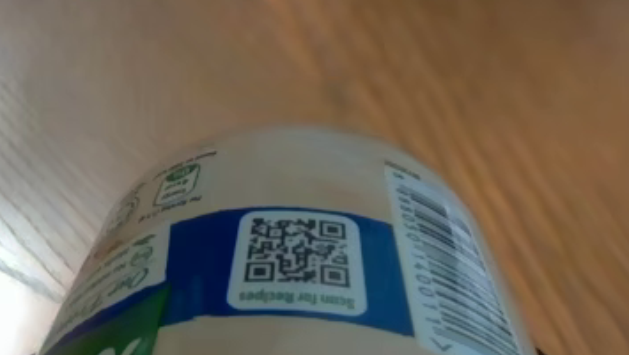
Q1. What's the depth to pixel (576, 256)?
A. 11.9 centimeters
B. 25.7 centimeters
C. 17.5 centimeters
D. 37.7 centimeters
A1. D

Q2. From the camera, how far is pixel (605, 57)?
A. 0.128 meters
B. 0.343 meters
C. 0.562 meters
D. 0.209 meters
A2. B

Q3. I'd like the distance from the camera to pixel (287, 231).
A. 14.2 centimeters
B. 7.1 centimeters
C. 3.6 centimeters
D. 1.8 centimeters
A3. B

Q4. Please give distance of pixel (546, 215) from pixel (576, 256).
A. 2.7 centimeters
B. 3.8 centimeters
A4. B

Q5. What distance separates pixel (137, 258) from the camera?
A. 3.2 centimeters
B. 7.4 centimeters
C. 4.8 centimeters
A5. B

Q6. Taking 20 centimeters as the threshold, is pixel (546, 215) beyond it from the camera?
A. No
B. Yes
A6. B

